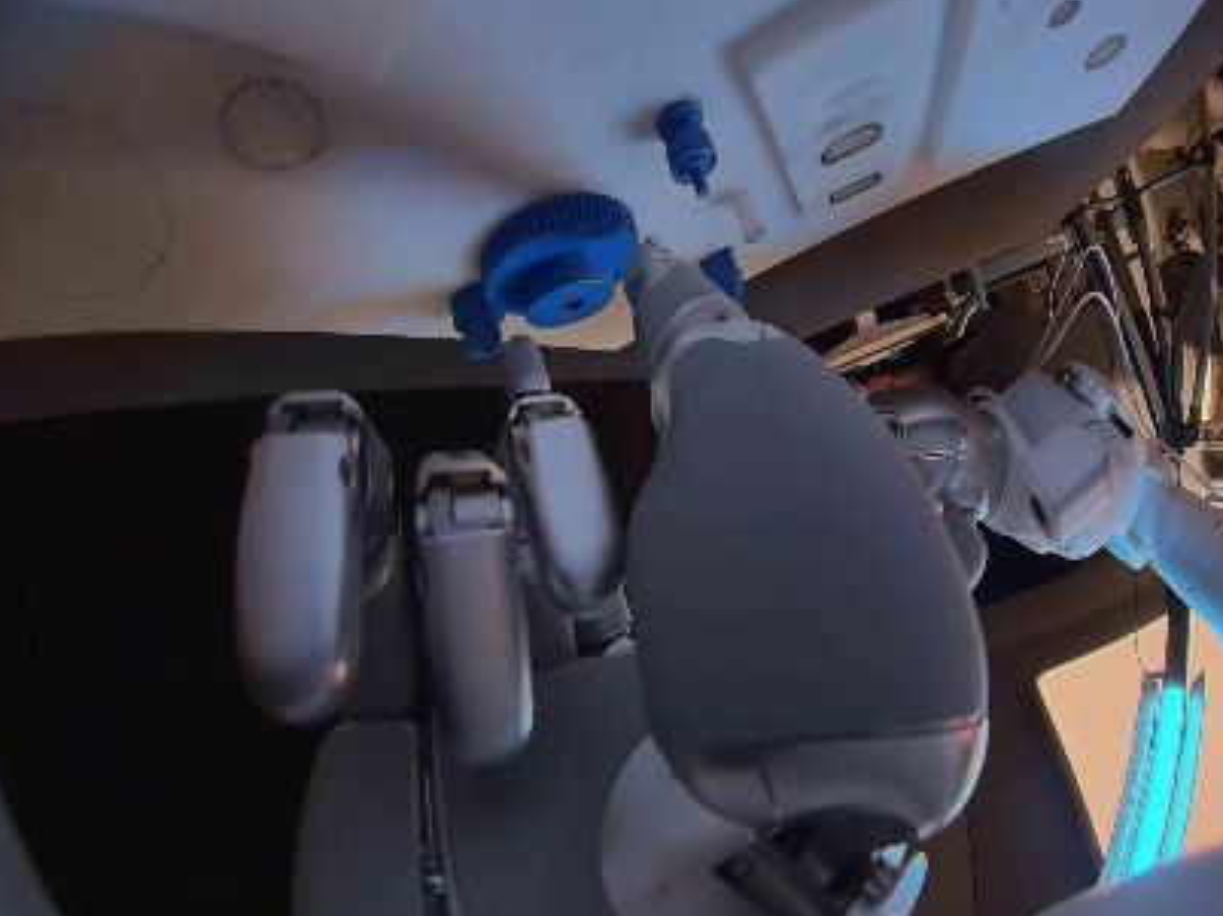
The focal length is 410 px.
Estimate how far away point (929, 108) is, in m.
0.115
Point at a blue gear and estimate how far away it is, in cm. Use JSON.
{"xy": [552, 263], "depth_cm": 13.7}
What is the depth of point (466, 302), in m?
0.153
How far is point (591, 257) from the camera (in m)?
0.141
